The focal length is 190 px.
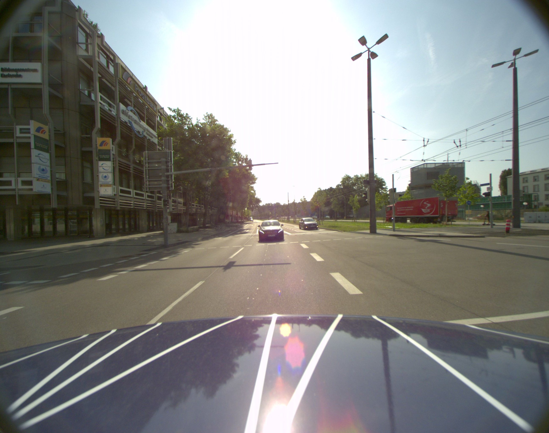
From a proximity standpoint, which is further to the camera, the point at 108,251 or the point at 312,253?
the point at 108,251

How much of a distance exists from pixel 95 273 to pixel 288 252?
25.1 feet

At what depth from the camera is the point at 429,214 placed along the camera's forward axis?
2572 centimetres

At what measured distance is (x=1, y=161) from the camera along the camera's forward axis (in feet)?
51.4

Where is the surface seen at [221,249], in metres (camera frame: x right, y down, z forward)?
(-3.28, 1.84, 11.62)

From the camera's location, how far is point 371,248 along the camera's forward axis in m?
9.29

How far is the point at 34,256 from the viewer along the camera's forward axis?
420 inches

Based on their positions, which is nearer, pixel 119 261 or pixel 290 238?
pixel 119 261

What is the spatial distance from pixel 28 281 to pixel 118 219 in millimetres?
22728

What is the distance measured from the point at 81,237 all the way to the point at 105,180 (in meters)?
8.29

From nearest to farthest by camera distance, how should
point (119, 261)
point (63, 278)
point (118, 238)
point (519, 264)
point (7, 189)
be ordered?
1. point (519, 264)
2. point (63, 278)
3. point (119, 261)
4. point (7, 189)
5. point (118, 238)

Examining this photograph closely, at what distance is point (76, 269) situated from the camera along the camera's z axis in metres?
7.87

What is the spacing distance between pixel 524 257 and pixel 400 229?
12329 millimetres

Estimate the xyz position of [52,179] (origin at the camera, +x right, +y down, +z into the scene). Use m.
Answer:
(-17.20, -3.00, 14.87)

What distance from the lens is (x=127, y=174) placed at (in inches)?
892

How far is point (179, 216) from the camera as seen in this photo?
148ft

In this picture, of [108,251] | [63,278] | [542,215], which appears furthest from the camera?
[542,215]

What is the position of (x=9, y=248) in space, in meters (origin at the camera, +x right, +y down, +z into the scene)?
(-19.06, 2.15, 13.82)

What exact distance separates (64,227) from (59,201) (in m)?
9.63

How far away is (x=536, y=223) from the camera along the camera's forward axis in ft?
76.8

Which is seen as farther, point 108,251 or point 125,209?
point 125,209

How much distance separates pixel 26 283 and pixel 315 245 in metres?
11.3

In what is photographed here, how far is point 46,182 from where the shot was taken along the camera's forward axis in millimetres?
14441
